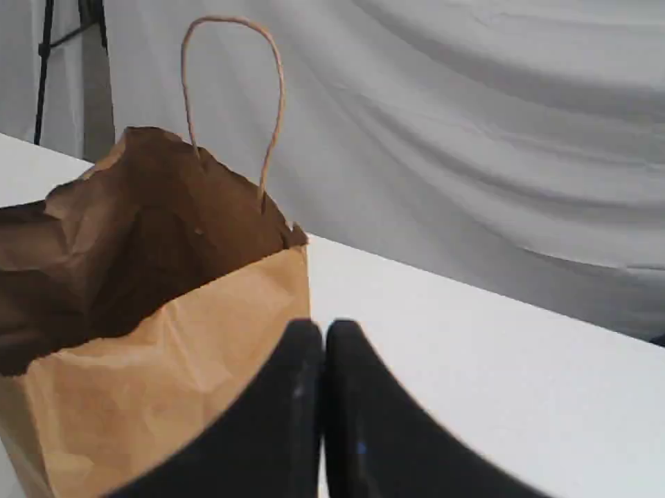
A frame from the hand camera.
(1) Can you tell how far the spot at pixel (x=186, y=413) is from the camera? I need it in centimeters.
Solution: Around 29.3 centimeters.
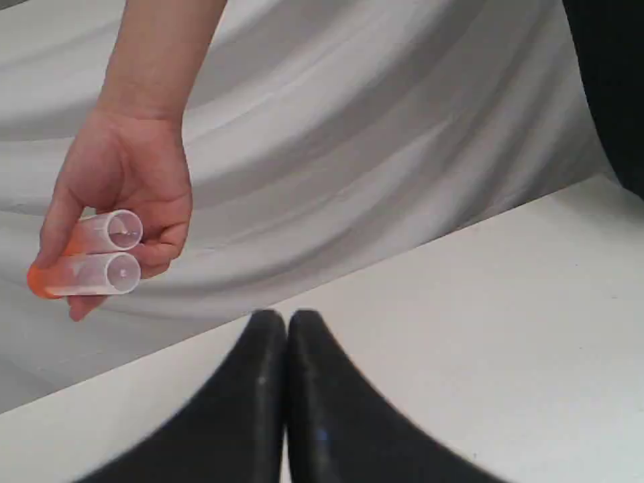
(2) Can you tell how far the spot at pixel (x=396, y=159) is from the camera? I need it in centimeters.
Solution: Around 127.1 centimeters.
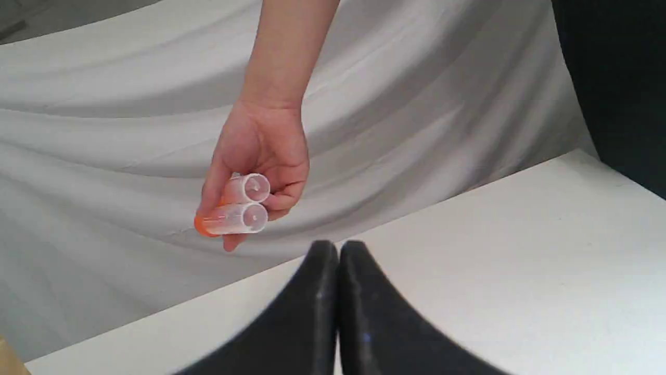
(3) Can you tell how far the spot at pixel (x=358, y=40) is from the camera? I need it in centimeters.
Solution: Around 118.0 centimeters.
